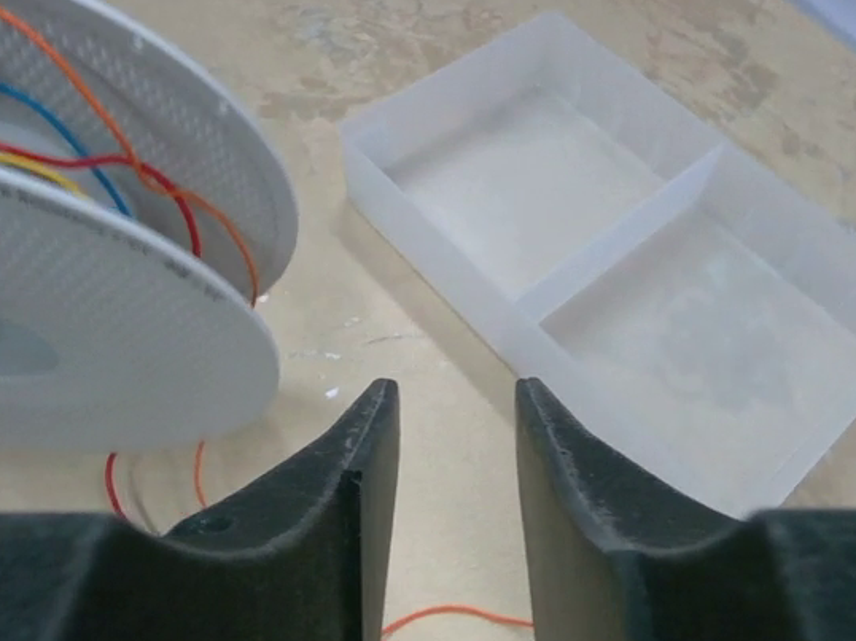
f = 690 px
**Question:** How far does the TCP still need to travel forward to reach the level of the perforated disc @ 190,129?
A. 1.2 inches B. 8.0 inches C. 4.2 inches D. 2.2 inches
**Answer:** C

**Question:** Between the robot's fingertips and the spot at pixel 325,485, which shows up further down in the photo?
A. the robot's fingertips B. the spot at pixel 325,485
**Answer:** B

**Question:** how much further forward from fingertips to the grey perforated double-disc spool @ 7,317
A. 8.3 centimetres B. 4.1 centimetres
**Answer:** B

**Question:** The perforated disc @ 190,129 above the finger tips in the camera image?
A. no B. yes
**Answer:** B

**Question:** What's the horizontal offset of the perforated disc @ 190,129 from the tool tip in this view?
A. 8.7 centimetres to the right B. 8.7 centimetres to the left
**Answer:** B

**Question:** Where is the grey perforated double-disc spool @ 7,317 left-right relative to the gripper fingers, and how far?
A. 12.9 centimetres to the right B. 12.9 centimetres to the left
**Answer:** B

